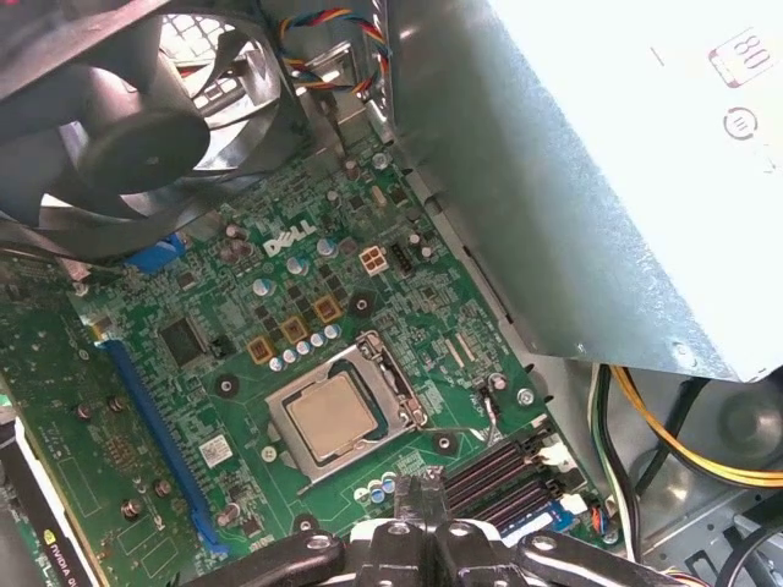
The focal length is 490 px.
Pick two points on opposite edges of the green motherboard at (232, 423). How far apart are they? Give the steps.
True size ≈ 18.3 cm
Edges: (55, 484), (499, 333)
Apparent size = √((499 − 55)² + (484 − 333)²) = 469 px
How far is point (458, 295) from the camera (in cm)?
23.1
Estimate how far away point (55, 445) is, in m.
0.165
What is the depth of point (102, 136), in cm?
12.2
